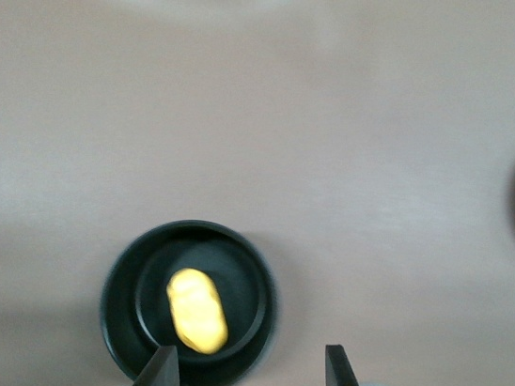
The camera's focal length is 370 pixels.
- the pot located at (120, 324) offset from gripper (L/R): Left: 15 cm
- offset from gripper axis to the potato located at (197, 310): Left: 7 cm and down: 5 cm
